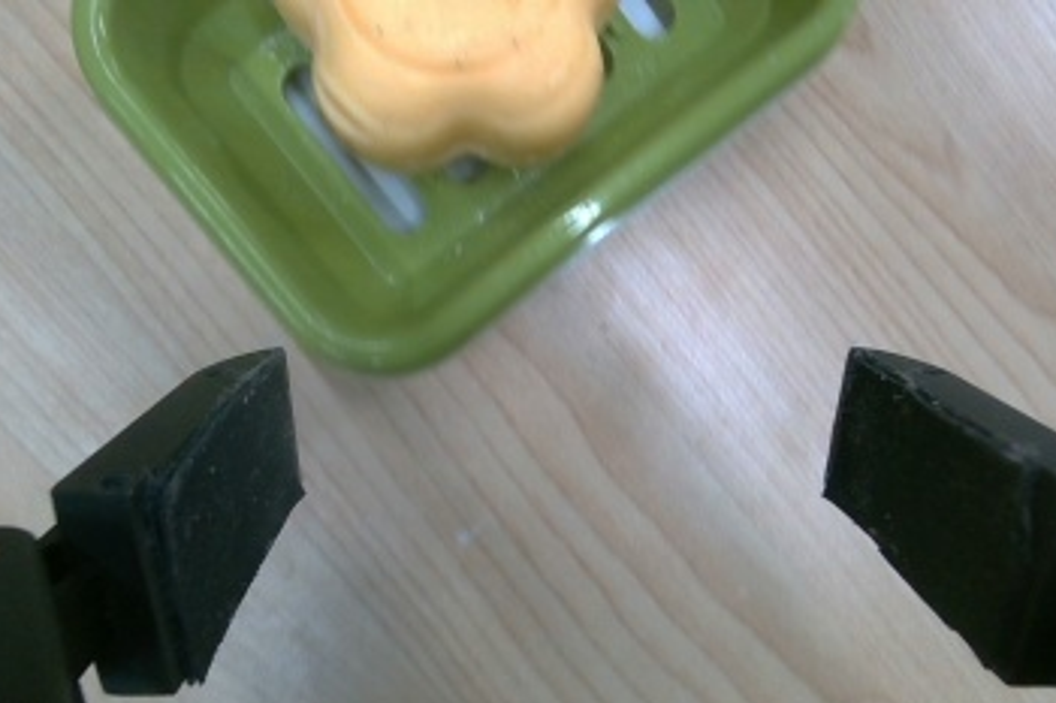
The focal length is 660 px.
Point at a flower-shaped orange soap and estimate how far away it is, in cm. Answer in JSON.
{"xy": [454, 79], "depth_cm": 10.9}
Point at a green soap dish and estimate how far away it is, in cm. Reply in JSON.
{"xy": [387, 264], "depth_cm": 13.7}
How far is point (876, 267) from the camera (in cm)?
15.8
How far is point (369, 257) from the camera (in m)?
0.136
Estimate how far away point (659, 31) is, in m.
0.144
